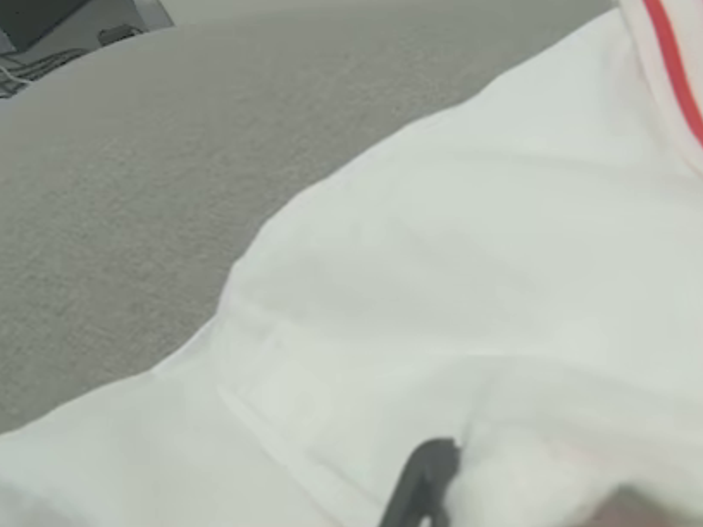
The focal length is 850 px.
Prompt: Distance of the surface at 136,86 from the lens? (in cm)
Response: 41.0

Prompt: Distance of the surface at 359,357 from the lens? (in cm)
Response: 15.0

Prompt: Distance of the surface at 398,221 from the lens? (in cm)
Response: 15.5

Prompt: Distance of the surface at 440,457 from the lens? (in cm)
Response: 9.1

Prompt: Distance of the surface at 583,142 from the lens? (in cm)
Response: 16.1

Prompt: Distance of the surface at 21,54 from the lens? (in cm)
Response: 182.9

